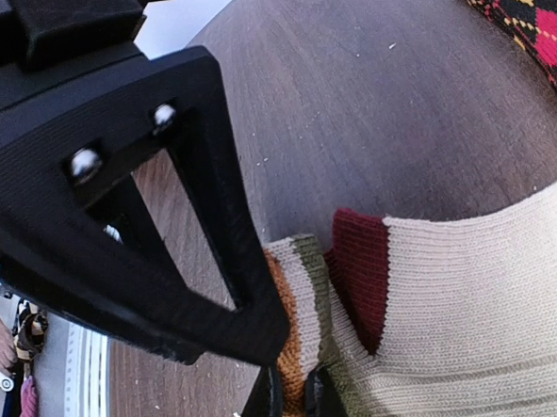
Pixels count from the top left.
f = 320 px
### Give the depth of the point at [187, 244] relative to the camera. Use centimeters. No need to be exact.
20 centimeters

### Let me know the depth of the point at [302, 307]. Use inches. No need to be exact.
3 inches

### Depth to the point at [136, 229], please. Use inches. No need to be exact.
4 inches

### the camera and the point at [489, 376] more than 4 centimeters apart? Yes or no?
yes

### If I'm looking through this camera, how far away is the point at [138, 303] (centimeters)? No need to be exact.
5 centimeters

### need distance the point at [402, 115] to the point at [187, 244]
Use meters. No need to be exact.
0.15 meters

